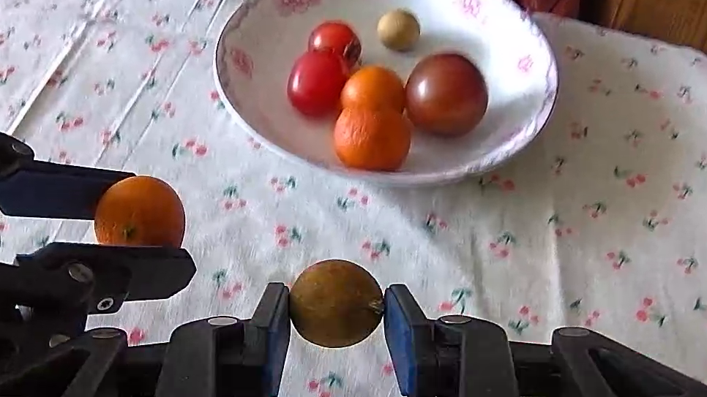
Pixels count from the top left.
Planning a pinch grasp: is the small red tomato at pixel [320, 74] narrower than the 40 millimeters finger gap? Answer yes or no.
Yes

checking depth order, the small orange fruit at pixel [140, 210] or the mandarin at pixel [376, 88] nearer the camera?
The small orange fruit

Distance from camera: which is greater, the brown fruit at pixel [336, 298] or the small red tomato at pixel [320, 74]?
The small red tomato

